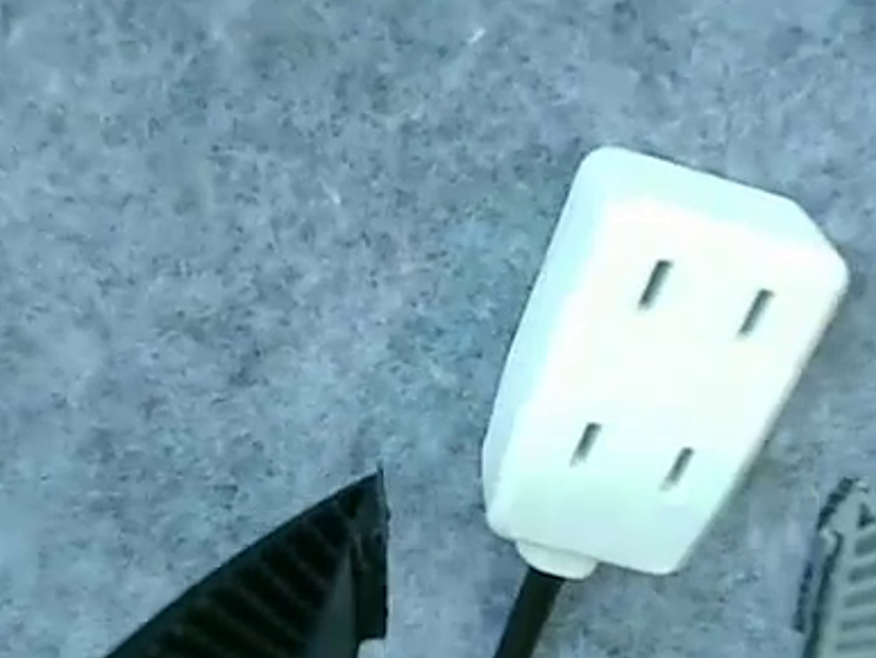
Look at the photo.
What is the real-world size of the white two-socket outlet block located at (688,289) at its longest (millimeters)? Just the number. 54
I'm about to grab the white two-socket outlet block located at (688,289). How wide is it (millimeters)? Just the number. 32
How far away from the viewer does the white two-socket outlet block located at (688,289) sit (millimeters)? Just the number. 111
